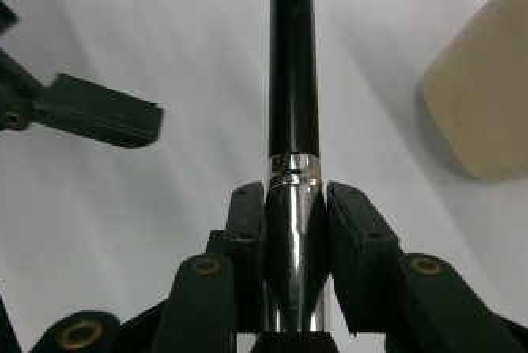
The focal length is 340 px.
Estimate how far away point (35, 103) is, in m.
0.115
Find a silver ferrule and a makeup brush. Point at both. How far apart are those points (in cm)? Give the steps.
Silver ferrule: pixel (296, 265), depth ≈ 7.8 cm
Makeup brush: pixel (294, 352), depth ≈ 7.0 cm
Offset in the image plane ≈ 1.6 cm
Depth offset = 7.8 − 7.0 = 0.8 cm
Straight-line distance = √(offset in the image plane² + depth offset²) = √(1.6² + 0.8²) = 1.8 cm
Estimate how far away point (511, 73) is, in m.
0.138
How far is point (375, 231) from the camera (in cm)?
6.9
